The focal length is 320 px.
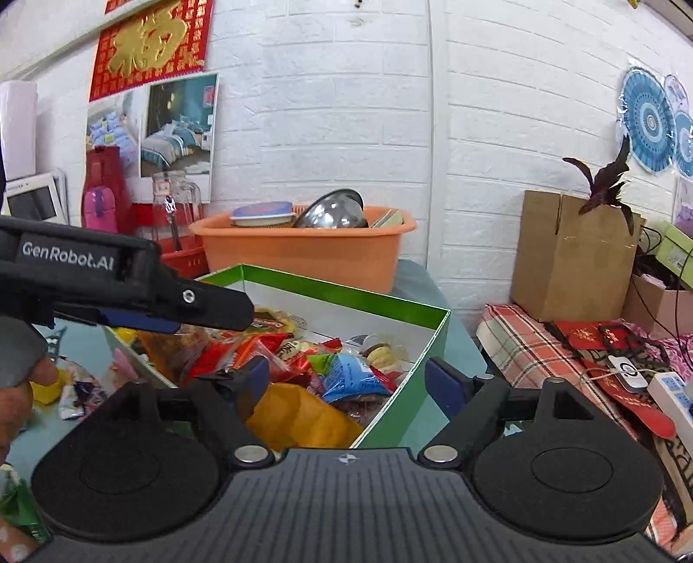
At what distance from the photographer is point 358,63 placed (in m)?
0.532

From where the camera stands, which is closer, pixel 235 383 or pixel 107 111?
pixel 235 383

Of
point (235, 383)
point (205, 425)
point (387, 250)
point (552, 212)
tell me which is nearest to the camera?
point (205, 425)

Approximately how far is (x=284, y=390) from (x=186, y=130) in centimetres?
61.6

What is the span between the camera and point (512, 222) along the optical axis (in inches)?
24.82

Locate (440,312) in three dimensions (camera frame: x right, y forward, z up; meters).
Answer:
(0.084, 0.285, -0.029)

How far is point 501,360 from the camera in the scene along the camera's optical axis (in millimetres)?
512

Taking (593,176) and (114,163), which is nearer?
(114,163)

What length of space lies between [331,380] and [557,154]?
69.8cm

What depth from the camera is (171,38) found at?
1.599 feet

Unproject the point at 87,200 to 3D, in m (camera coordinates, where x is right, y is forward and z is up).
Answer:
(-0.462, 0.420, 0.143)

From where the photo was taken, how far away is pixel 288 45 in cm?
51.8

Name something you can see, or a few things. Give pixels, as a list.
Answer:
- green cardboard box (409, 393)

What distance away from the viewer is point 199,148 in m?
0.568

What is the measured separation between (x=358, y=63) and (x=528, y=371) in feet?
2.074

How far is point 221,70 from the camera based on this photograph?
0.532 m

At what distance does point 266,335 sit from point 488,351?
467 mm

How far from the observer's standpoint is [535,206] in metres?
0.562
